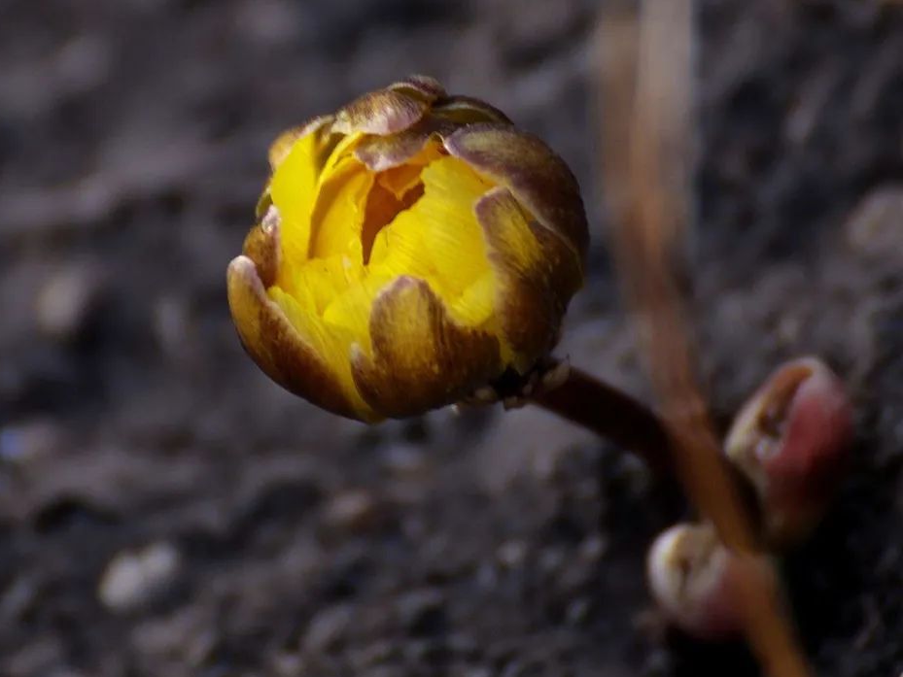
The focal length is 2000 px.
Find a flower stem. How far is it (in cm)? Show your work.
Pixel: (624, 425)
Opposite edges: (539, 380), (756, 496)
Size in pixels = sqrt((756 - 539)^2 + (496 - 380)^2) = 246 px
True size: about 1.2 cm
Depth = focal length * true size / size in pixels = 2000 * 1.2 / 246 = 9.8 cm
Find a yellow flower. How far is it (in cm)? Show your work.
Pixel: (407, 253)
Opposite edges: (244, 344), (565, 164)
Size in pixels = sqrt((565 - 244)^2 + (344 - 164)^2) = 368 px
True size: about 1.6 cm
Depth = focal length * true size / size in pixels = 2000 * 1.6 / 368 = 8.7 cm
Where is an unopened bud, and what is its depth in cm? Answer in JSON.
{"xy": [697, 582], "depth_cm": 10.2}
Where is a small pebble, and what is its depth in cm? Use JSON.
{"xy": [138, 575], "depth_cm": 11.8}
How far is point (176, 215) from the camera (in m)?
0.139
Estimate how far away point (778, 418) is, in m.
0.105
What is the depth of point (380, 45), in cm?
14.7
